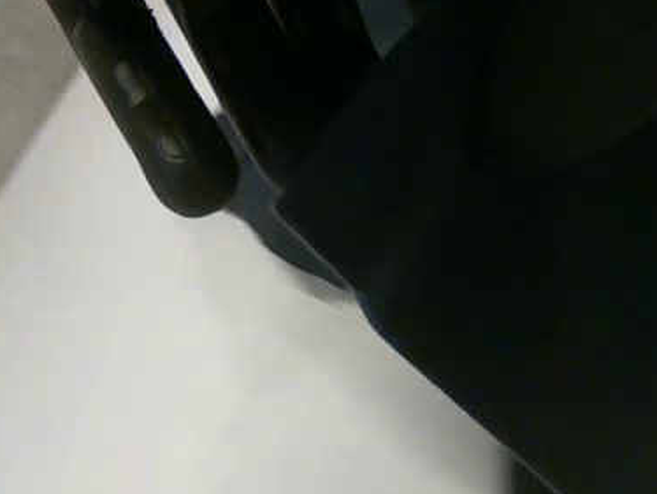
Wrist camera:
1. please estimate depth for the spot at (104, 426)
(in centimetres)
Looks like 41.6 centimetres.
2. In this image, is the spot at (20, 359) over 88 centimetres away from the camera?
No.
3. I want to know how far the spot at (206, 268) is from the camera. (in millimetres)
Depth: 422 millimetres.
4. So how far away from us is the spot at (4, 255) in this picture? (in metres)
About 0.661 metres.
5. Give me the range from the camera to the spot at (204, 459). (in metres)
I'd say 0.346 metres.
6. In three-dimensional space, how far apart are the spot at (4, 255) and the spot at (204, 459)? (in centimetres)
Straight line: 40.8 centimetres.
